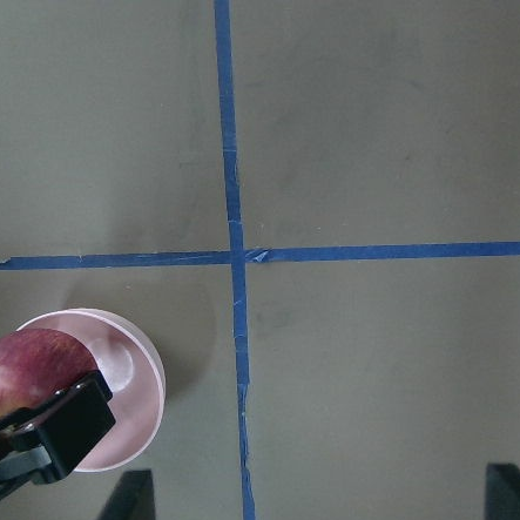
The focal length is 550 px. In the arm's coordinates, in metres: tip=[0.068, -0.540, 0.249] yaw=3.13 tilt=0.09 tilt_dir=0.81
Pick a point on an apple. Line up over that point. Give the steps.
Apple: pixel (24, 366)
Where the gripper would land: (313, 306)
Error right in the picture ≈ -0.171 m
Error up in the picture ≈ -0.013 m
Picture right, in the arm's axes = (cos(yaw), sin(yaw)) = (cos(3.13), sin(3.13)) = (-1.000, 0.012)
Picture up, in the arm's axes = (-sin(yaw), cos(yaw)) = (-0.012, -1.000)
Move = error right × picture right + error up × picture up = -0.171 × (-1.000, 0.012) + (-0.013) × (-0.012, -1.000) = (0.171, 0.011) m
Target = tip + move = (0.068, -0.540) + (0.171, 0.011) = (0.239, -0.529) m
Distance to move = √(0.171² + 0.011²) = 0.171 m
Lined up before moving (within 0.02 m)? 0.171 ≥ 0.02, so no
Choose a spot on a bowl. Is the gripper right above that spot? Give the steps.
Bowl: pixel (126, 355)
Where the gripper would land: (313, 306)
Error right in the picture ≈ -0.146 m
Error up in the picture ≈ -0.037 m
Picture right, in the arm's axes = (cos(yaw), sin(yaw)) = (cos(3.13), sin(3.13)) = (-1.000, 0.012)
Picture up, in the arm's axes = (-sin(yaw), cos(yaw)) = (-0.012, -1.000)
Move = error right × picture right + error up × picture up = -0.146 × (-1.000, 0.012) + (-0.037) × (-0.012, -1.000) = (0.146, 0.035) m
Target = tip + move = (0.068, -0.540) + (0.146, 0.035) = (0.214, -0.505) m
Distance to move = √(0.146² + 0.035²) = 0.150 m
Lined up (within 0.02 m)? 0.150 ≥ 0.02, so no
